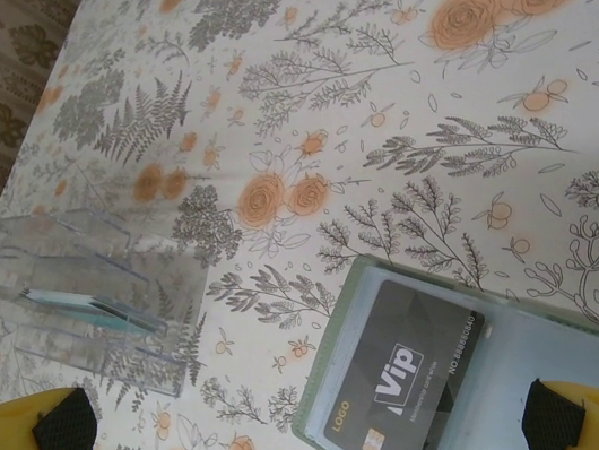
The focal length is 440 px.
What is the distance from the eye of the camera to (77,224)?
0.46m

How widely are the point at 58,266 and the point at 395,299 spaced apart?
15.03 inches

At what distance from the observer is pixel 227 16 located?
423 mm

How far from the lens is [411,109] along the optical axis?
10.42 inches

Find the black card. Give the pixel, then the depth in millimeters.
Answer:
(409, 384), 203 millimeters

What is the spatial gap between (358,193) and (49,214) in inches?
15.76

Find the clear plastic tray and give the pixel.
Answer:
(76, 244)

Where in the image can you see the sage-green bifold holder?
[330, 352]

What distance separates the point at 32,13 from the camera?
70.1cm

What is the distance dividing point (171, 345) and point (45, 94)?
51.3cm

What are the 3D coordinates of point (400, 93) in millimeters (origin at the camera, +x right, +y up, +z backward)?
(63, 81, -274)

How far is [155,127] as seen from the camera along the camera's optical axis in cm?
43.3

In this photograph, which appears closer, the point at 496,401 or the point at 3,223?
the point at 496,401

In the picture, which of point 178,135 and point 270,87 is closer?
point 270,87

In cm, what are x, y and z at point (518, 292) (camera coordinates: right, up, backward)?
(10.0, -3.1, -19.8)

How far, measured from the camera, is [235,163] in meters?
0.34

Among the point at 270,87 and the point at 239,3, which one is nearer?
the point at 270,87

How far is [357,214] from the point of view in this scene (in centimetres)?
26.3

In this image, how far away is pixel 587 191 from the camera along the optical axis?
0.638 feet

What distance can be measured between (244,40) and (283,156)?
14.3 centimetres
